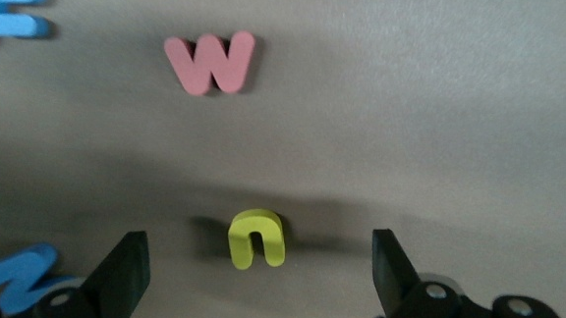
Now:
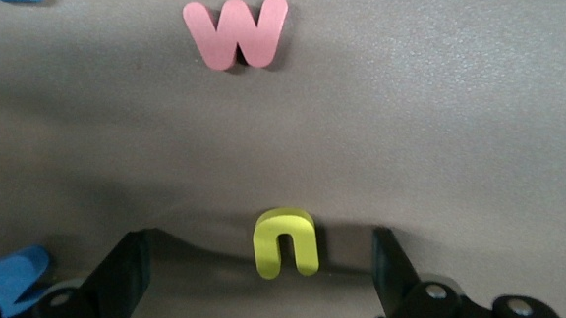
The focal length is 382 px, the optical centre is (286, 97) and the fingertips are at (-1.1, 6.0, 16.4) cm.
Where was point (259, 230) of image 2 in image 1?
[233, 228]
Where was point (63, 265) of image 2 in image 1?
[69, 258]
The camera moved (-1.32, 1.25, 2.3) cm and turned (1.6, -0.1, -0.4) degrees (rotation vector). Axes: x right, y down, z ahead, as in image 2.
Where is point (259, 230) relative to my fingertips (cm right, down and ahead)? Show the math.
Match in image 1: (233, 228)
Lens distortion: small
Corrected for the turn = (233, 228) rotated by (-1.6, 0.1, 0.4) degrees = (232, 240)
Disparity in x = 232 − 259 = -27 px
Pixels from centre = 232 − 286 = -54 px
Depth = (focal length × move right − pixels from centre × move ahead) ÷ disparity = (382 × (-1.32) − (-54) × 2.3) ÷ (-27) = (-504.24 − (-124.2)) ÷ (-27) = -380.04 ÷ (-27) = 14.1 cm
Right of the camera = (x − centre x) × depth ÷ focal length = (259 − 286) × 14.1 ÷ 382 = -1.0 cm
Down from the camera = (y − centre y) × depth ÷ focal length = (230 − 97) × 14.1 ÷ 382 = 4.9 cm
From the fingertips = (right, down, depth) − fingertips = (-1.0, 4.9, 14.1) − (-1.1, 6.0, 16.4) = (0.1, -1.1, -2.3) cm
Is that point where the fingertips would close? maybe
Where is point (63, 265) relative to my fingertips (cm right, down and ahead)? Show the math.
Match in image 1: (69, 258)
Lens distortion: small
Corrected for the turn = (69, 258) rotated by (-1.6, 0.1, 0.4) degrees = (66, 269)
Disparity in y = 269 − 265 = 4 px, too small to triangulate
Depth by eye ≈ 14.9 cm
Right of the camera ≈ -8.8 cm
Down from the camera ≈ 6.7 cm
From the fingertips = (right, down, depth) − fingertips = (-8.8, 6.7, 14.9) − (-1.1, 6.0, 16.4) = (-7.7, 0.7, -1.5) cm
Is that point where the fingertips would close? no
